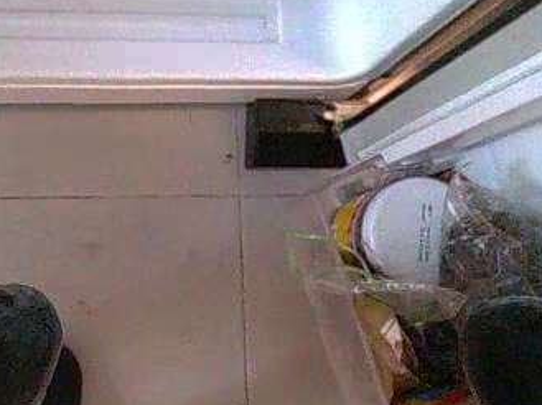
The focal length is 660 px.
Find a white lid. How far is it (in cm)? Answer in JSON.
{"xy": [399, 232], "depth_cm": 38.3}
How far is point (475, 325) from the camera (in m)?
0.101
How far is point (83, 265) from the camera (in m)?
0.615
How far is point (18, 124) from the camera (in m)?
0.603
